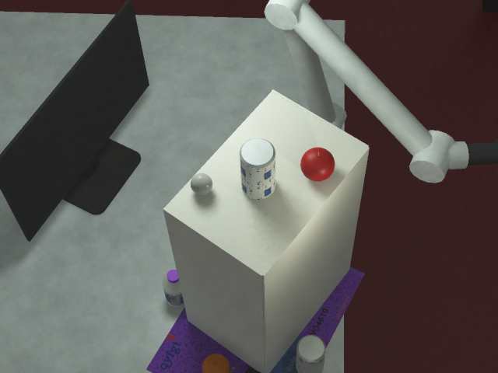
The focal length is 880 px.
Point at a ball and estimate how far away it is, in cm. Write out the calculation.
Location: (201, 183)
Edge pixels: (191, 184), (212, 184)
Apparent size = 212 - 191 = 21 px
Real size ≈ 4.0 cm
Distance from the camera = focal length × real size / apparent size = 880 × 4.0 / 21 = 167.6 cm
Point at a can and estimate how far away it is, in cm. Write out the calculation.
Location: (310, 354)
Edge pixels: (296, 353), (324, 353)
Apparent size = 324 - 296 = 28 px
Real size ≈ 6.3 cm
Distance from the camera = focal length × real size / apparent size = 880 × 6.3 / 28 = 198.0 cm
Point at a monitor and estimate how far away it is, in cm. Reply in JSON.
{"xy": [78, 132], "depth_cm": 220.2}
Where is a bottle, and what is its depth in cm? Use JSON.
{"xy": [173, 289], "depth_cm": 211.4}
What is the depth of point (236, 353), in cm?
210.5
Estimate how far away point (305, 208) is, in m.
1.69
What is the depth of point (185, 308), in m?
2.10
